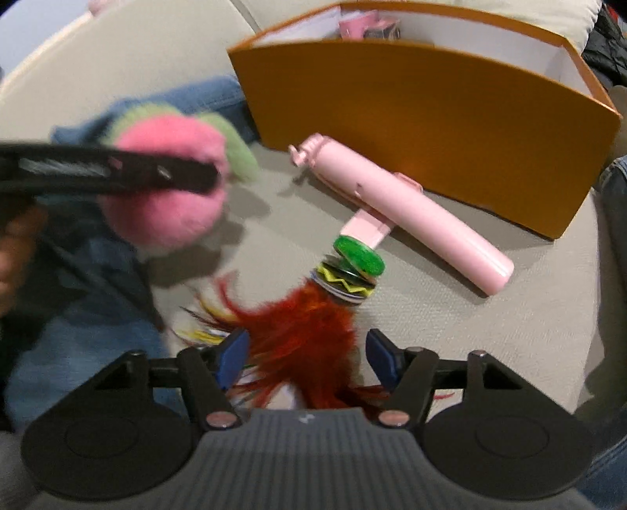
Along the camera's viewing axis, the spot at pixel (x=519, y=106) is eleven centimetres out.
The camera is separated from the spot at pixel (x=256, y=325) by nineteen centimetres.
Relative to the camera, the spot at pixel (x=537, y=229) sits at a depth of seventeen centimetres.
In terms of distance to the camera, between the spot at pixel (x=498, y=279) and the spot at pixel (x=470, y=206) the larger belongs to the spot at pixel (x=470, y=206).
